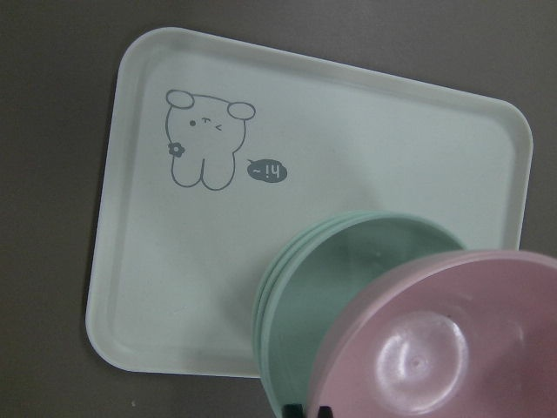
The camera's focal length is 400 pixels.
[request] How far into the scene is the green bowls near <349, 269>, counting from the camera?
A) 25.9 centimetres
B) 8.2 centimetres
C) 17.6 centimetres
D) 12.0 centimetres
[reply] A
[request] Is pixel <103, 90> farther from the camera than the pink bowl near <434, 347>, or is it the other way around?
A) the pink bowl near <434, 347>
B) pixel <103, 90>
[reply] B
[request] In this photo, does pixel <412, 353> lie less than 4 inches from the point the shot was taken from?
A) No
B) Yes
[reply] A
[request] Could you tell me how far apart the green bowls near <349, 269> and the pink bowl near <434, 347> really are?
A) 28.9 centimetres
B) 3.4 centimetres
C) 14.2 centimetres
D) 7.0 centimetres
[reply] D
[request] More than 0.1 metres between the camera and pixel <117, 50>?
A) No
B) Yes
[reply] B
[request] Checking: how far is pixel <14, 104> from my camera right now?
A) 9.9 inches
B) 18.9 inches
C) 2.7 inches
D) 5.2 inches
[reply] A
